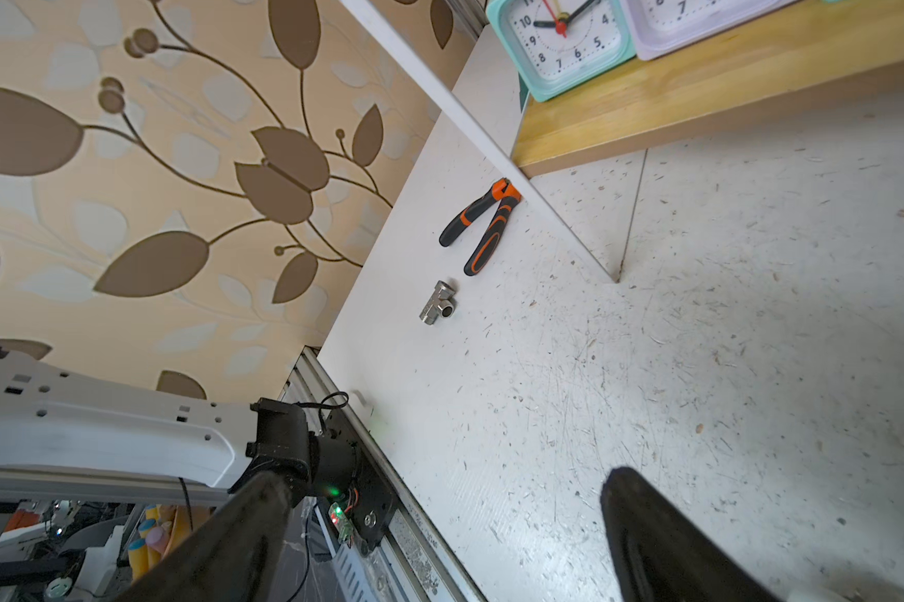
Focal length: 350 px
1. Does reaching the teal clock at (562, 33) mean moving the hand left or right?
right
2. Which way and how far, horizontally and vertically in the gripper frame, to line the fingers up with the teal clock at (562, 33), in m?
0.06 metres right, 0.12 metres up
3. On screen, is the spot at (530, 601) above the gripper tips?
no
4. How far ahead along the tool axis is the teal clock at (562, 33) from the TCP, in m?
0.14 metres
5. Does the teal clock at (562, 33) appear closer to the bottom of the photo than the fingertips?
no
